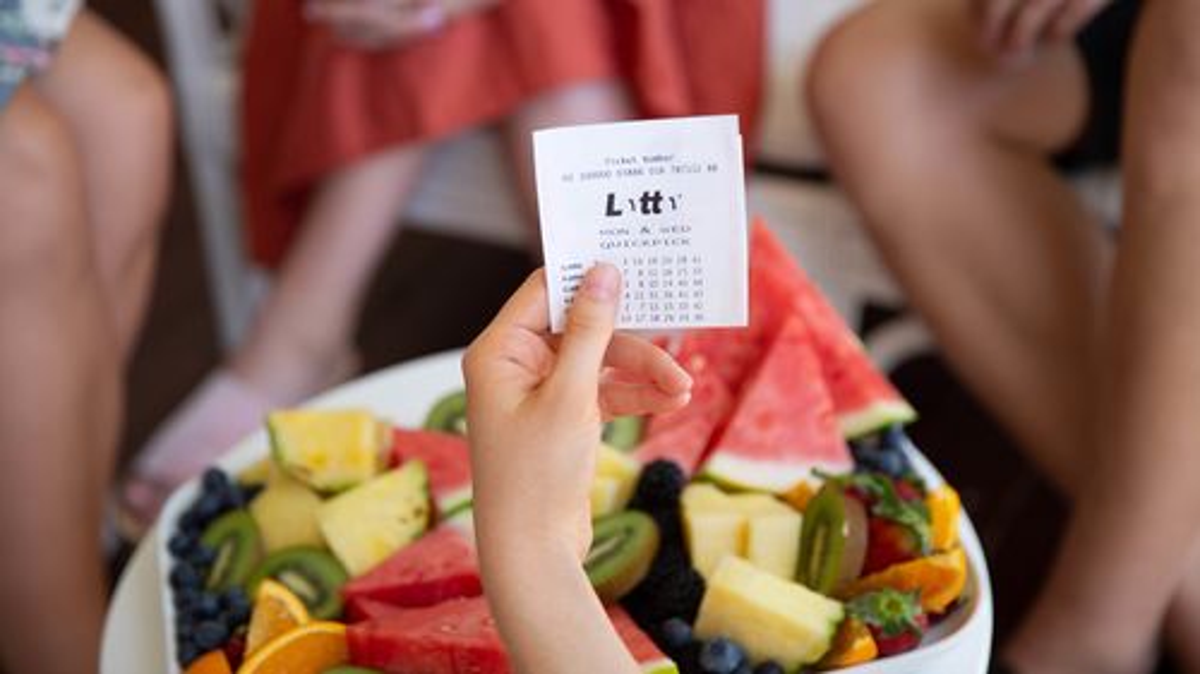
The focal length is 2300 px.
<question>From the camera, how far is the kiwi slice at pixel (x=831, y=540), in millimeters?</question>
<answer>1047</answer>
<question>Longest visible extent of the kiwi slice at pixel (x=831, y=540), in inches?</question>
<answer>1.9</answer>
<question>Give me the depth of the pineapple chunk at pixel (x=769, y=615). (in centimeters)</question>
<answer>100.9</answer>
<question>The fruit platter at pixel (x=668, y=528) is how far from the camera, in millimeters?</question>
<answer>1086</answer>
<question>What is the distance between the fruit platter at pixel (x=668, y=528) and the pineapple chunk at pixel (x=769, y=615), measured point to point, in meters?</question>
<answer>0.093</answer>
